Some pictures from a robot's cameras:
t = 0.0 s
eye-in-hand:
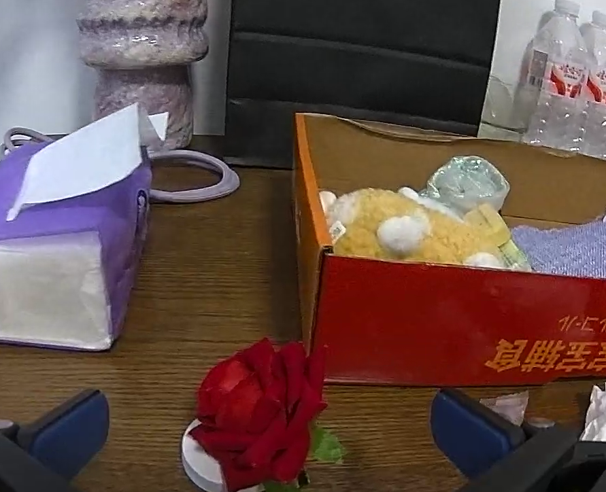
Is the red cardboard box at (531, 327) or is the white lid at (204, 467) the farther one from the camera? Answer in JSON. {"estimate": "red cardboard box"}
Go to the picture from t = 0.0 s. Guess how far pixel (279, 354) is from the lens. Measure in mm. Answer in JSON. {"estimate_mm": 175}
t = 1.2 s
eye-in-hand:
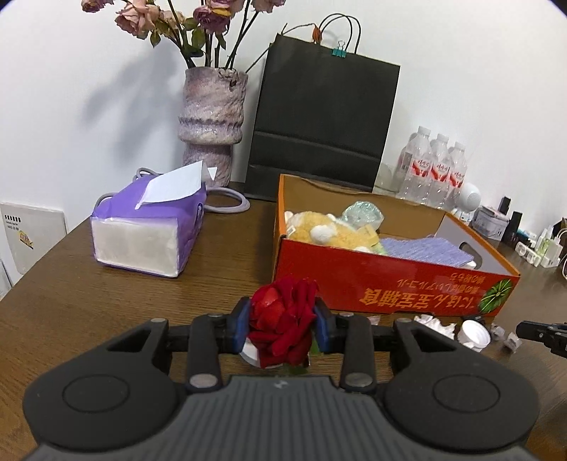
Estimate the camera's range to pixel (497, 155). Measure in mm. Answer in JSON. {"estimate_mm": 577}
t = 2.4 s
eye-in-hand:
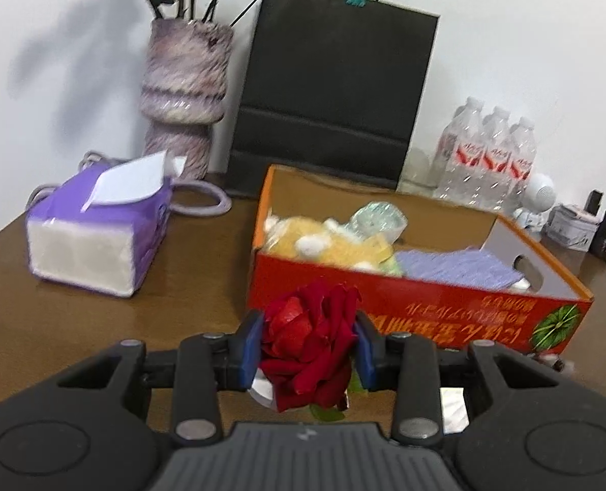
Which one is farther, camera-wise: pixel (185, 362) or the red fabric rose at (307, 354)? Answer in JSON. {"estimate": "red fabric rose at (307, 354)"}
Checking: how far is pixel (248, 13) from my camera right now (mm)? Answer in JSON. {"estimate_mm": 517}
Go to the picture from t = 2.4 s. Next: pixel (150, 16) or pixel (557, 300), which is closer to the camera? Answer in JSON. {"estimate": "pixel (557, 300)"}
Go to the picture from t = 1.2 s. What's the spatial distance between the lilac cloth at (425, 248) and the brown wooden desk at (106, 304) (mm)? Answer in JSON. {"estimate_mm": 366}
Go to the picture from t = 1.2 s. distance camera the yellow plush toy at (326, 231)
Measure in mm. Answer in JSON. {"estimate_mm": 246}
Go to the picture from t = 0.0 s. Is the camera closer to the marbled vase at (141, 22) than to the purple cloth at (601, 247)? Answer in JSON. {"estimate": false}
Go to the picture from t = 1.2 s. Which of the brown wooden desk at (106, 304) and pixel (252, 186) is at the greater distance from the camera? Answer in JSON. {"estimate": "pixel (252, 186)"}
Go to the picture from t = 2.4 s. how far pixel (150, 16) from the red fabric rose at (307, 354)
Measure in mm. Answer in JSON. {"estimate_mm": 622}
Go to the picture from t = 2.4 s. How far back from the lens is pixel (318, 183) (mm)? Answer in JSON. {"estimate_mm": 456}
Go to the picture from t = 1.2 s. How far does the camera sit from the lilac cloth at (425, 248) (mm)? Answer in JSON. {"estimate_mm": 310}
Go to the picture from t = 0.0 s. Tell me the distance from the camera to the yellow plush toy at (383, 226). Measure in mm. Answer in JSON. {"estimate_mm": 228}
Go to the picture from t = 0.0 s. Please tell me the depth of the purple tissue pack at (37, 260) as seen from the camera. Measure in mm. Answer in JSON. {"estimate_mm": 200}
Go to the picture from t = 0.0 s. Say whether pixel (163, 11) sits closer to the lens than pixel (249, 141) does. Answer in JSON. {"estimate": true}
